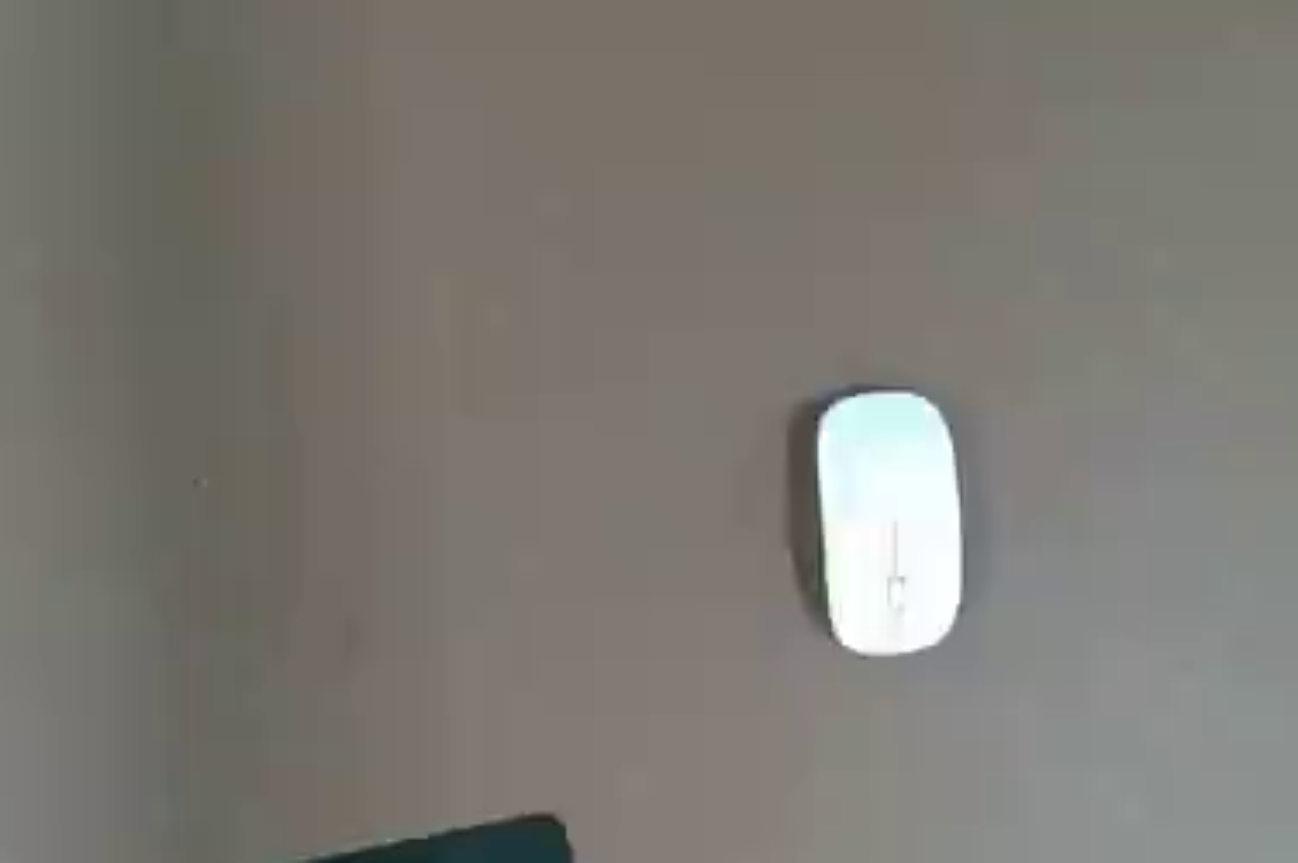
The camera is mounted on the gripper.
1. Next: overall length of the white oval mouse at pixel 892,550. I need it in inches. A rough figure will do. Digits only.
4
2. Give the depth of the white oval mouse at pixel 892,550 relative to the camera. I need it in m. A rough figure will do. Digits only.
0.56
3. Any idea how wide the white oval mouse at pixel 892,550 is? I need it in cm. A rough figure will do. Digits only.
6
